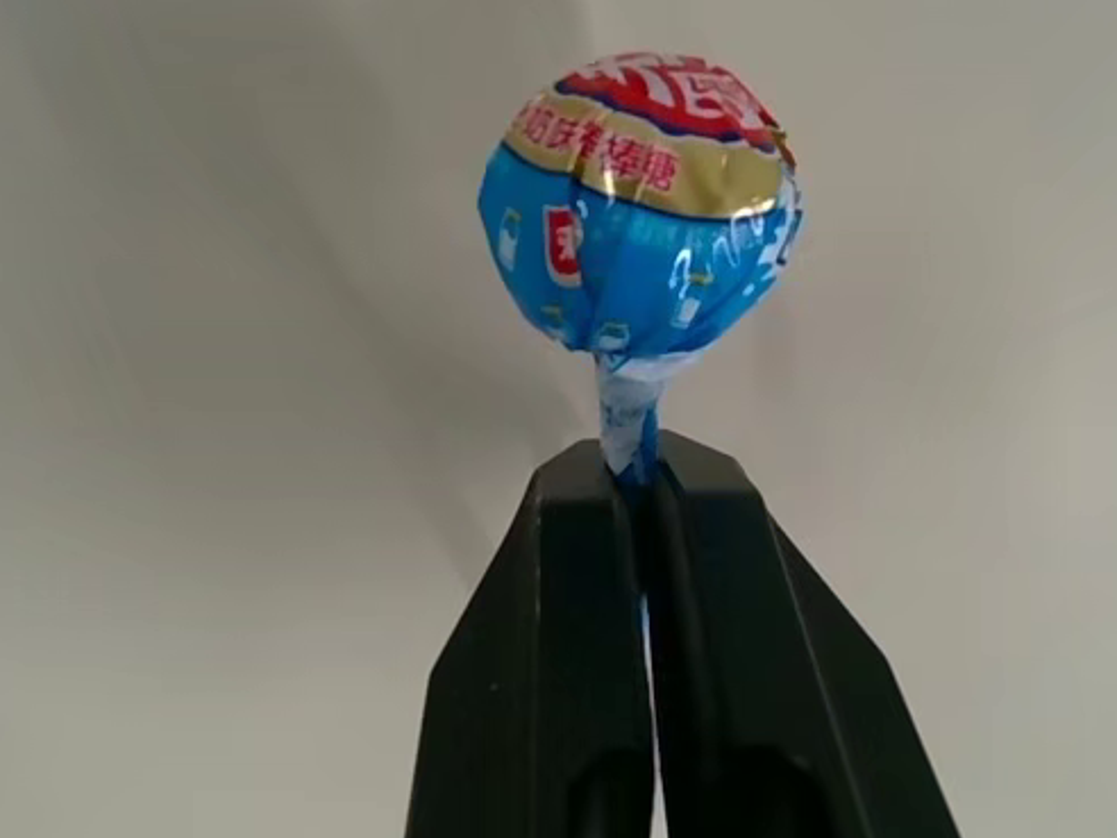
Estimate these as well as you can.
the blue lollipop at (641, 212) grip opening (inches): 1
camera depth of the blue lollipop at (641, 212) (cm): 7
